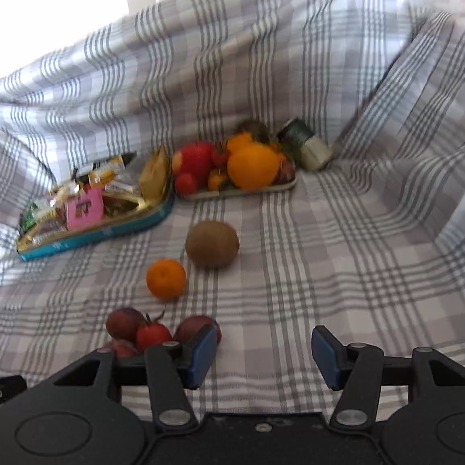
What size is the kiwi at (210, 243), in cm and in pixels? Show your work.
Real span ≈ 5.9 cm
Edges: (185, 242), (239, 246)
Apparent span = √((239 - 185)² + (246 - 242)²) = 54 px
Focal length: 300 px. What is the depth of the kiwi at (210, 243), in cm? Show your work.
Distance from the camera = focal length × real span / apparent span = 300 × 5.9 / 54 = 32.8 cm
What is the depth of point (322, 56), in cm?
39.6
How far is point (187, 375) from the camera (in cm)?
8.8
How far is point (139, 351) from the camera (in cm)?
24.5
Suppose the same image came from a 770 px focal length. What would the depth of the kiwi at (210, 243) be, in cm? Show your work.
Distance from the camera = focal length × real span / apparent span = 770 × 5.9 / 54 = 84.1 cm
